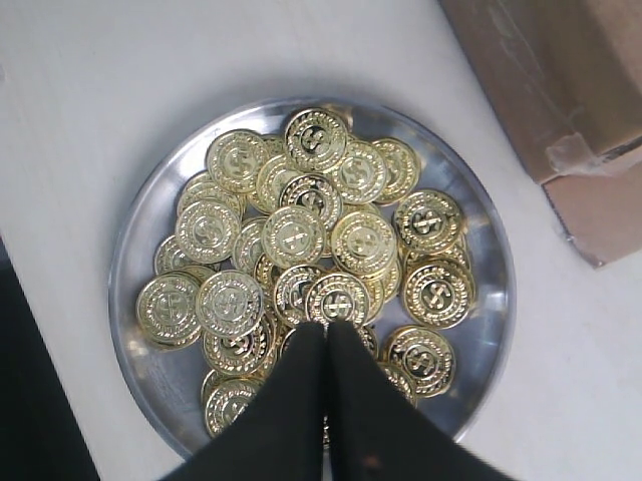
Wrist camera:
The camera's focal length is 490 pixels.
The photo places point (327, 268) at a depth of 256 millimeters.
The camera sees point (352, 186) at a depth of 260 millimeters.
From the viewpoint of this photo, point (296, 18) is 277 millimeters away.
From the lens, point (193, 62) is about 276 millimeters away.
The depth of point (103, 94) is 275 millimeters.
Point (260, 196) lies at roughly 261 millimeters from the camera.
